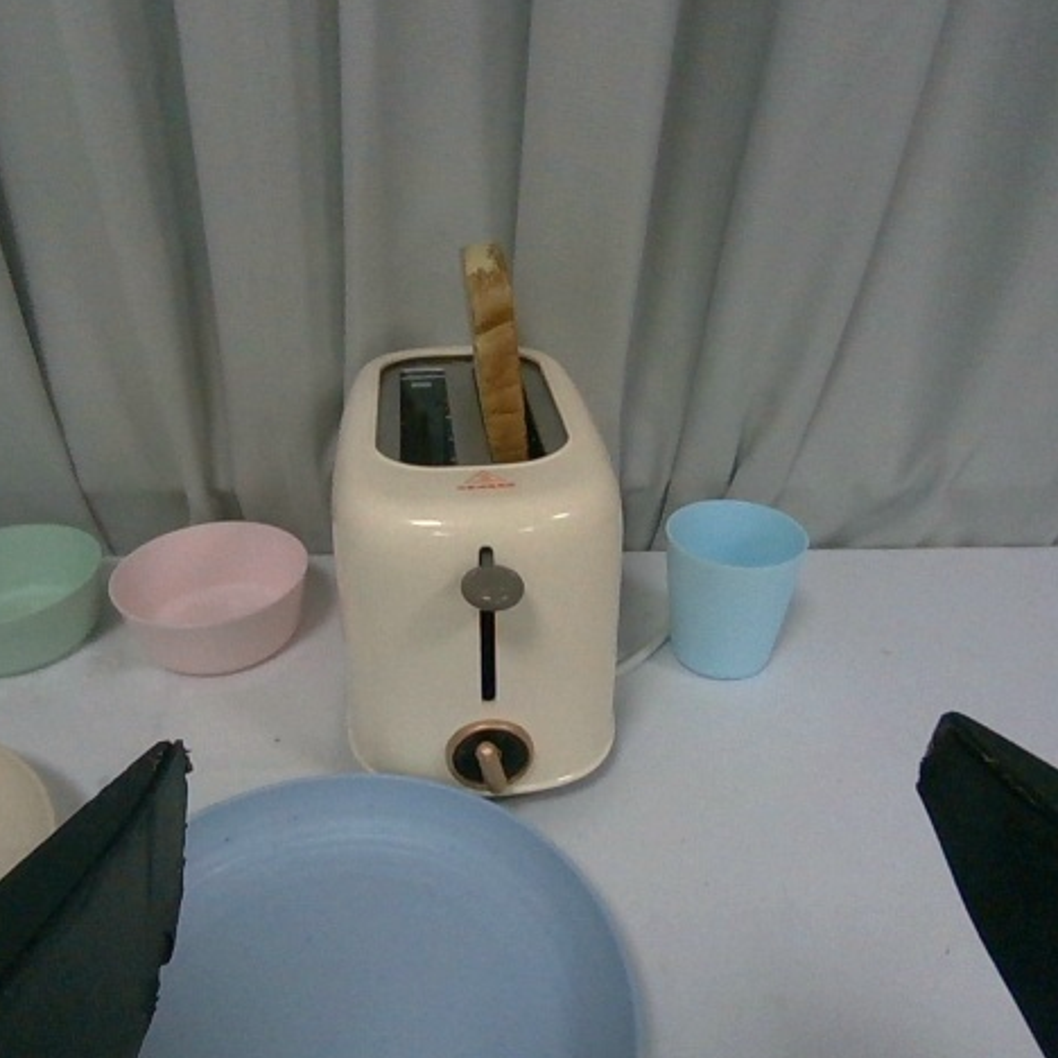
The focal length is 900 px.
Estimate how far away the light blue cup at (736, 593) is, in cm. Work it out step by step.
True size ≈ 10.3 cm
Endpoints: (736, 500), (736, 679)
Apparent size = 679 - 500 = 179 px
Depth = focal length · true size / apparent size = 900 · 10.3 / 179 = 51.8 cm
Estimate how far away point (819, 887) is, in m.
0.394
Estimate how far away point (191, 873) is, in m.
0.389
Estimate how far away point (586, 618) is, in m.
0.387
